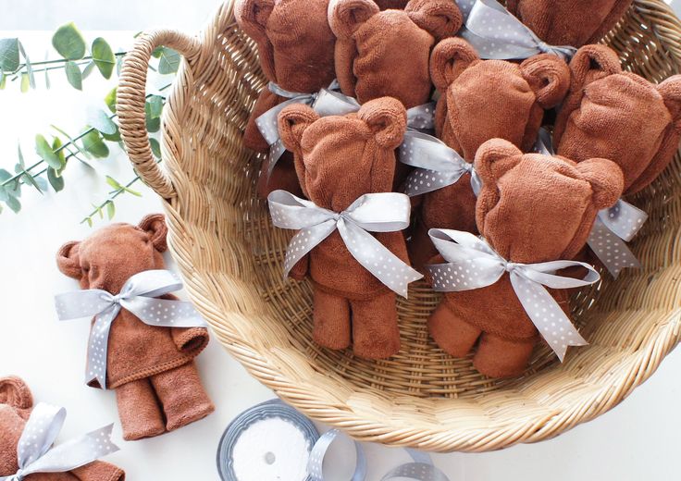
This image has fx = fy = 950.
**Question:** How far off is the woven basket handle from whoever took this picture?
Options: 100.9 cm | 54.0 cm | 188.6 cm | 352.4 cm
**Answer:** 54.0 cm

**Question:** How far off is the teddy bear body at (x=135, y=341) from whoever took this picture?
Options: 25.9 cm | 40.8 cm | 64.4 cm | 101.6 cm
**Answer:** 64.4 cm

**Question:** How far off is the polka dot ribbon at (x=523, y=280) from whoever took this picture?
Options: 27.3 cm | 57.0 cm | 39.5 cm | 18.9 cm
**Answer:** 57.0 cm

